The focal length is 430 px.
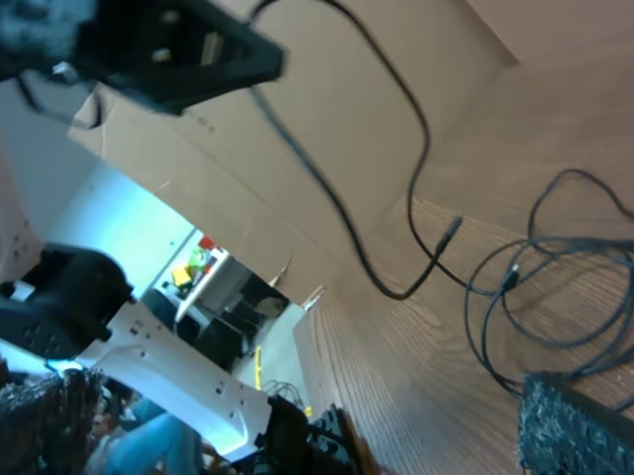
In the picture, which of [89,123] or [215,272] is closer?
[89,123]

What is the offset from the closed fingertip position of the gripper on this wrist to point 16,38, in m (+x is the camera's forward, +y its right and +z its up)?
(0.135, -0.163, 0.143)

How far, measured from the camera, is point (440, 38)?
966 millimetres

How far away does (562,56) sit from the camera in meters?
0.808

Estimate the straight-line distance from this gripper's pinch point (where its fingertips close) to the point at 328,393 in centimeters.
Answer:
67.4

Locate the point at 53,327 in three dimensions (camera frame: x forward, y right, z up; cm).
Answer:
(35.6, -22.1, -7.6)

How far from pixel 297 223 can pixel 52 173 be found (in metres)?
3.306

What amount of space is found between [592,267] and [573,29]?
1.717 ft

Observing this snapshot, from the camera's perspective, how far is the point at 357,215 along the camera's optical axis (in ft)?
3.367

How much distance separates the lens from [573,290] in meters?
0.454

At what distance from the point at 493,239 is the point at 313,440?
1.229 feet

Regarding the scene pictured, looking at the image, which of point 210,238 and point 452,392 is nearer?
point 452,392

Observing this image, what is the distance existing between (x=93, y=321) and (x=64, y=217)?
3744 millimetres

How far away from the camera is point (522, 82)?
883 mm

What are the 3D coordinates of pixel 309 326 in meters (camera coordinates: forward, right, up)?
(0.979, -0.017, -0.203)

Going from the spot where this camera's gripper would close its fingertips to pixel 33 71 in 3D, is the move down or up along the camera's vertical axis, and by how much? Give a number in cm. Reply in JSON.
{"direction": "up", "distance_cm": 13.0}

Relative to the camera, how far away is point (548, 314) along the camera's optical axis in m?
0.461

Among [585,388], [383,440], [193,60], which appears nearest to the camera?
[193,60]

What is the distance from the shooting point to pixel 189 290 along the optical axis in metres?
3.837

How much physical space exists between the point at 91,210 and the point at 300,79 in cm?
325.5

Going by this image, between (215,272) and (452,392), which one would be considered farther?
(215,272)

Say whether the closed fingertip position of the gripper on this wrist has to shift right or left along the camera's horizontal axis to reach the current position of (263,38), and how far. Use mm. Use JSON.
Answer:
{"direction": "left", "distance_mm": 28}

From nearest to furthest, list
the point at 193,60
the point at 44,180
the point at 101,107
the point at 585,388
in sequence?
the point at 193,60 < the point at 585,388 < the point at 101,107 < the point at 44,180

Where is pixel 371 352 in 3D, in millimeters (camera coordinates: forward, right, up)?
(700, 89, -188)

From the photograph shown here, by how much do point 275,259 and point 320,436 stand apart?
1.685 ft

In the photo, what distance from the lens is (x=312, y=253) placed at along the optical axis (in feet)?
3.376

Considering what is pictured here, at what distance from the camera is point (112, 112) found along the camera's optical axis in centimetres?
88.8
